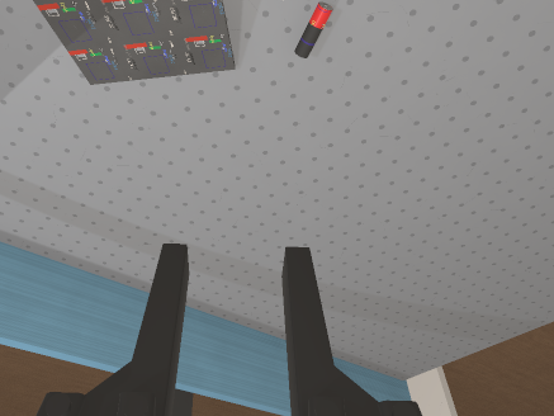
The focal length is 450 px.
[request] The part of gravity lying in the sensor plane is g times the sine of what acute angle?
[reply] 50°
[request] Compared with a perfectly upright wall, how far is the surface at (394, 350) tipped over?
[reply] 90°
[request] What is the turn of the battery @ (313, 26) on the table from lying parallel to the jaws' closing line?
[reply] 71°
